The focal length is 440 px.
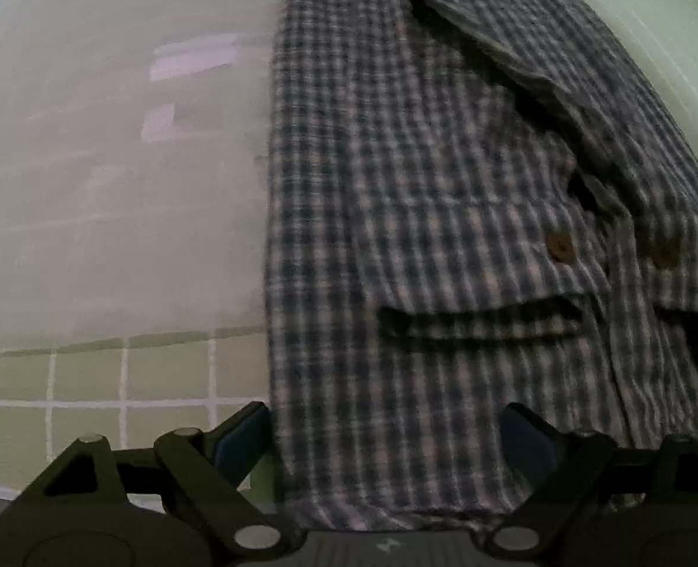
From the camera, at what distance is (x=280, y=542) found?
58 millimetres

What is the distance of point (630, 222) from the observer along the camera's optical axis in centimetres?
17.1

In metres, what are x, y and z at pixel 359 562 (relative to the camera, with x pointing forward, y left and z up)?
(0.053, -0.001, -0.039)

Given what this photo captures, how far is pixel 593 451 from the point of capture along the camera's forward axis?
7.9 centimetres

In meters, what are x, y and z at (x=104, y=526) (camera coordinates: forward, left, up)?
(0.055, 0.041, -0.039)

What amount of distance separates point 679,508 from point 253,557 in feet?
0.225

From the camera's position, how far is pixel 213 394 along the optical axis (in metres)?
0.161

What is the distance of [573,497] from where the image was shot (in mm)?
63

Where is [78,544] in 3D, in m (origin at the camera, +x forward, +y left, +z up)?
(0.049, 0.043, -0.040)

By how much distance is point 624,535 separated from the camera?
4.8 cm

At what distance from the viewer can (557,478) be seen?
2.77 inches

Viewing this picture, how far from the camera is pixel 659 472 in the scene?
0.208 ft

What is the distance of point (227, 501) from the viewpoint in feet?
0.223
